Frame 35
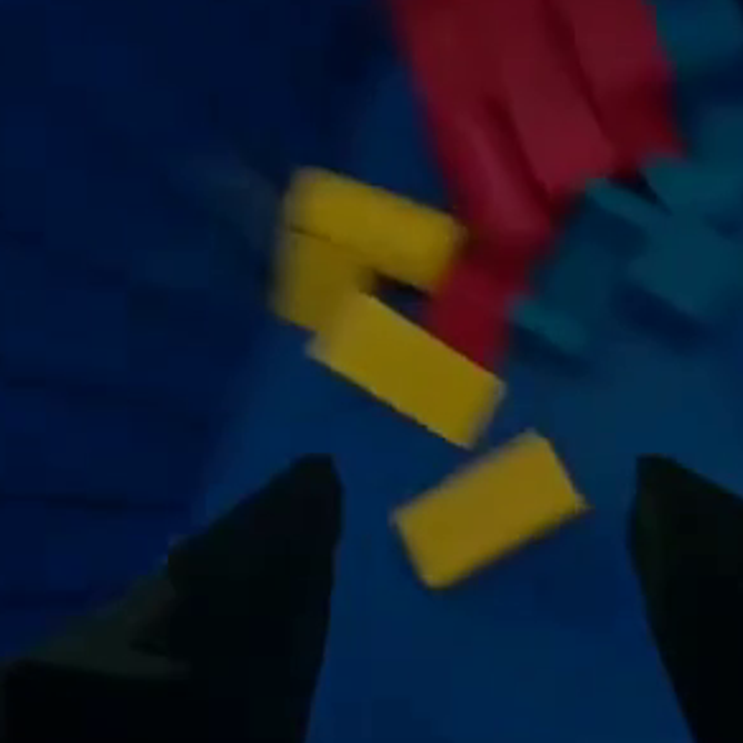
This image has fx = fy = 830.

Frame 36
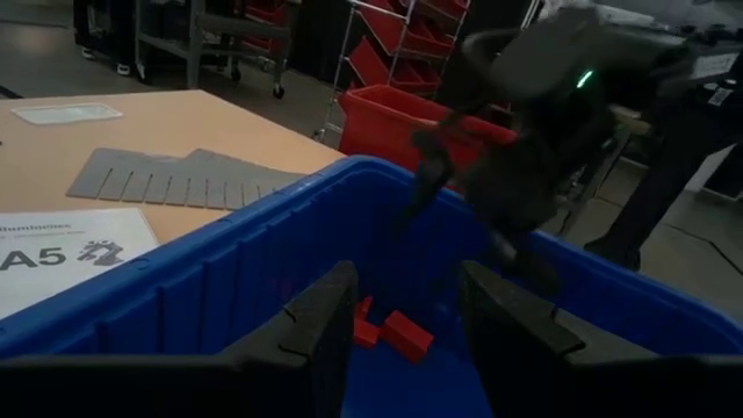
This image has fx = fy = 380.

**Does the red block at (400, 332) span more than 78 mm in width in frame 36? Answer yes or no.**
no

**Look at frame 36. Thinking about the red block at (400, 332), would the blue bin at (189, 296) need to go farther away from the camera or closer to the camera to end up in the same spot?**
farther

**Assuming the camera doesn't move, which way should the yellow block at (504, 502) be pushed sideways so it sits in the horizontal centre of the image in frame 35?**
left

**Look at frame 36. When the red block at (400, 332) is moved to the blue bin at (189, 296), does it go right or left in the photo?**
left

